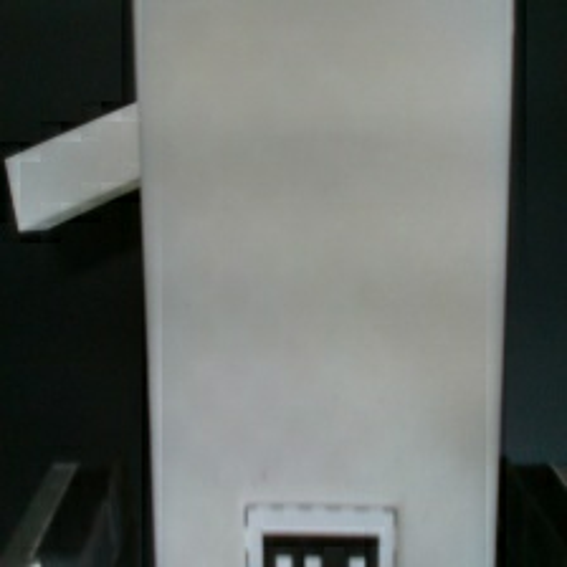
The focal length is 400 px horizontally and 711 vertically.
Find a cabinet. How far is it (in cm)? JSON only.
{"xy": [322, 254], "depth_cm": 6.3}
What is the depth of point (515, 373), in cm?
23.8
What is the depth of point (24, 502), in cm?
22.9
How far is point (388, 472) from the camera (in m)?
0.066
